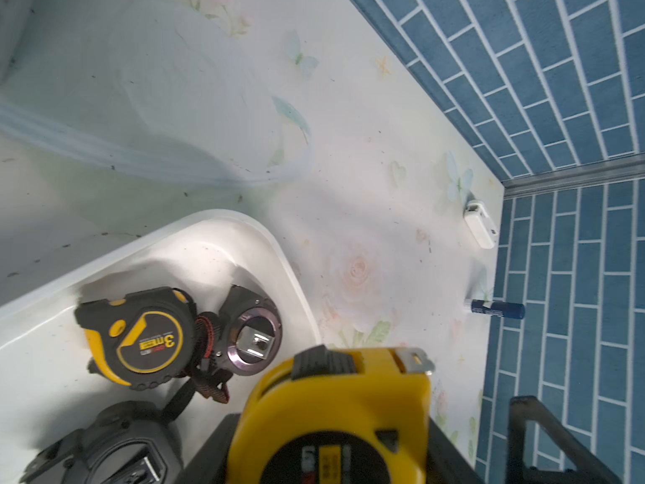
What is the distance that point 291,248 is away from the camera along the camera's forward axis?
0.999 feet

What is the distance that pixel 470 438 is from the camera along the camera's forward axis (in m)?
0.570

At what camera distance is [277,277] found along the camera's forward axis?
0.781 ft

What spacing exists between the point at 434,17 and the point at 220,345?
18.23 inches

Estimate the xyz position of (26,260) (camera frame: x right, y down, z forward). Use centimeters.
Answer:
(-18.7, 1.1, 17.9)

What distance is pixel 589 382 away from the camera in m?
0.503

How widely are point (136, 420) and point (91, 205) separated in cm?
14.1

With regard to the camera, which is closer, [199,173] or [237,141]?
[199,173]

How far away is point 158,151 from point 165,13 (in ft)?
0.343

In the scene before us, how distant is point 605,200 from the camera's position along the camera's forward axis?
55.2 cm

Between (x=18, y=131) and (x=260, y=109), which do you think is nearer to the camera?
(x=18, y=131)

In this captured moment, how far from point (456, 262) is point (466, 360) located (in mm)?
195

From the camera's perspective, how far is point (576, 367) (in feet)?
1.709

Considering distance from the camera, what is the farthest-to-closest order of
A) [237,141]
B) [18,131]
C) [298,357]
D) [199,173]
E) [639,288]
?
[639,288]
[237,141]
[199,173]
[18,131]
[298,357]

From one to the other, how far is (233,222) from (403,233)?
0.961 feet

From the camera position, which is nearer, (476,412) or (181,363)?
(181,363)

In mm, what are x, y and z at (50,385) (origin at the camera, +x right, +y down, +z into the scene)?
(-179, 88, 181)

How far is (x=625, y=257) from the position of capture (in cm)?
51.1

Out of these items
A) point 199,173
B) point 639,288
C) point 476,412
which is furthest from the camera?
point 476,412

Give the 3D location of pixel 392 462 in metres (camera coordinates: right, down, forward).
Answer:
(0.018, 0.052, 0.068)

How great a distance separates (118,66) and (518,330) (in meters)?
0.766

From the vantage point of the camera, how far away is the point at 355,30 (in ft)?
1.229

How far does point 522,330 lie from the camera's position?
60.2 centimetres
